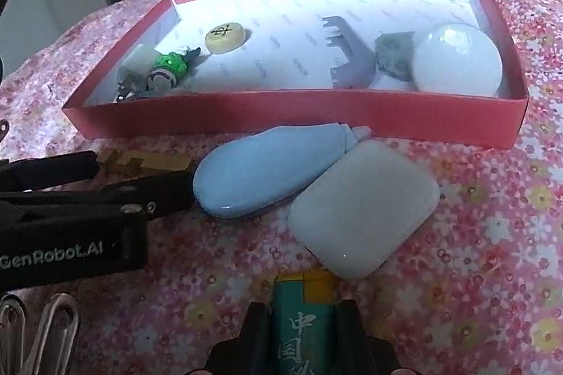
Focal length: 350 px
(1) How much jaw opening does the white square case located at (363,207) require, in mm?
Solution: 55
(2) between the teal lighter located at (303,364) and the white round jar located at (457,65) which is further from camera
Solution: white round jar
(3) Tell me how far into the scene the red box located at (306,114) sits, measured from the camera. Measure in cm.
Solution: 16.0
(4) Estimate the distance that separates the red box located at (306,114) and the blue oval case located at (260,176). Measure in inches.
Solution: 1.5
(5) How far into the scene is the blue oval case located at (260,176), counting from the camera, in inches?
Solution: 6.1
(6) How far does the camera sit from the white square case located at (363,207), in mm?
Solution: 133
